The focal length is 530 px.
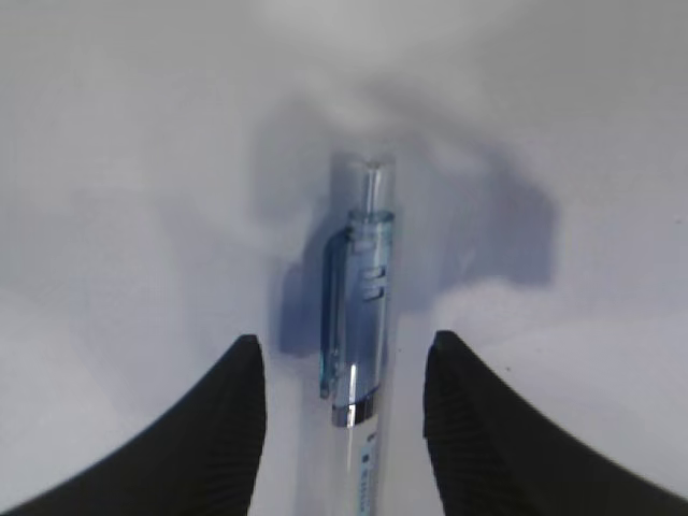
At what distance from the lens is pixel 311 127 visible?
120 mm

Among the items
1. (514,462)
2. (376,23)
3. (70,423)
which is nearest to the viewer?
(514,462)

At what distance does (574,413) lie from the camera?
5.47 inches

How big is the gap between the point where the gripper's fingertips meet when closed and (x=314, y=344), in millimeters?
15

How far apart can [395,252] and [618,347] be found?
0.06m

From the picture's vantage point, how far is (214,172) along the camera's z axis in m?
0.12

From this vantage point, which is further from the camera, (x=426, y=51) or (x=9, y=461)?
(x=9, y=461)

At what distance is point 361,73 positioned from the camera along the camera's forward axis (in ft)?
0.38

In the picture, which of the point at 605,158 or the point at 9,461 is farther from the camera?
the point at 9,461

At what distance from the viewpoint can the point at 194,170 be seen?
0.12 m

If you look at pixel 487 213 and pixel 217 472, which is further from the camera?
pixel 487 213

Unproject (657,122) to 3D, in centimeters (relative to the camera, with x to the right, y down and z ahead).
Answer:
(7.0, -2.6, 12.0)

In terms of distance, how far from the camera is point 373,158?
12.2 cm

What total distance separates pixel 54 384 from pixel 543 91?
0.14 m

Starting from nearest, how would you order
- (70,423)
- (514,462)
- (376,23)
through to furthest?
(514,462)
(376,23)
(70,423)

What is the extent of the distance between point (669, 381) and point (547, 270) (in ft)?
0.15

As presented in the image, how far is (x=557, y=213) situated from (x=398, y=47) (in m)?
0.05

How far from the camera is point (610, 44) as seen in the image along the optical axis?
0.12 meters

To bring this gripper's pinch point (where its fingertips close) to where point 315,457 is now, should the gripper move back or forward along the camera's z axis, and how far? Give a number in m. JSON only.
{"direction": "forward", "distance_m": 0.021}

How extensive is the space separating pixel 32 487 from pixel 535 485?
14.0 cm

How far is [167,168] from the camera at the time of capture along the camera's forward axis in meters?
0.12

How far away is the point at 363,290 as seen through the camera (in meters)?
0.12

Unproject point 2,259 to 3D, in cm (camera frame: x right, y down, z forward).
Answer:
(-8.3, 0.5, 12.8)

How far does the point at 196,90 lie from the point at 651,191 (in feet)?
0.35

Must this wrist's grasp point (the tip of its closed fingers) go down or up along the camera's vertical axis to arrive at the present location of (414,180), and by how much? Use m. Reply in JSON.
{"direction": "up", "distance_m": 0.039}

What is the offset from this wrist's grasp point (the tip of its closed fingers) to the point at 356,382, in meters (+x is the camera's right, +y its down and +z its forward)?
(0.004, 0.009, 0.005)

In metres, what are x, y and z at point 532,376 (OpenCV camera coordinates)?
(0.048, 0.036, 0.136)
